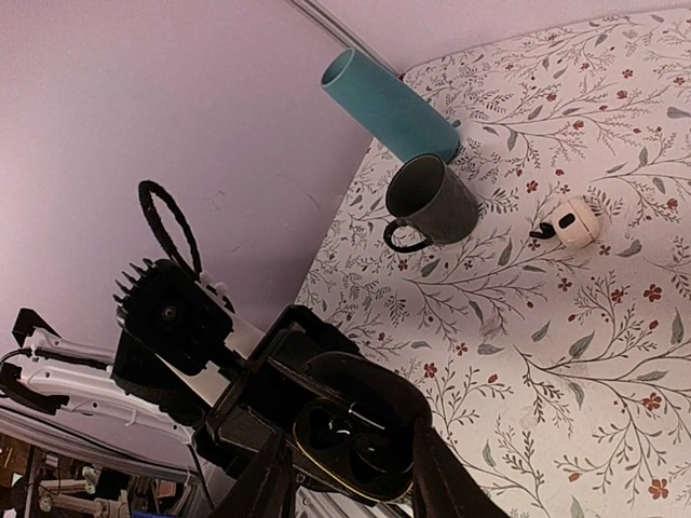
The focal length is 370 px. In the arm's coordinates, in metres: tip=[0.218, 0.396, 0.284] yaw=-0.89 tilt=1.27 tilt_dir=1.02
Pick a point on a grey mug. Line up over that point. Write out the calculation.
Grey mug: pixel (443, 200)
Going straight down, the gripper lands at: (583, 453)
Gap right in the image ≈ -0.047 m
Gap up in the image ≈ 0.283 m
Image right, in the arm's axes = (cos(yaw), sin(yaw)) = (cos(-0.89), sin(-0.89)) = (0.629, -0.777)
Image up, in the arm's axes = (-sin(yaw), cos(yaw)) = (0.777, 0.629)
Move = gap right × image right + gap up × image up = -0.047 × (0.629, -0.777) + 0.283 × (0.777, 0.629) = (0.190, 0.215) m
New position = tip + move = (0.218, 0.396) + (0.190, 0.215) = (0.408, 0.611) m
Distance to move = √(0.190² + 0.215²) = 0.287 m
Lined up already (within 0.02 m)? 0.287 ≥ 0.02, so no
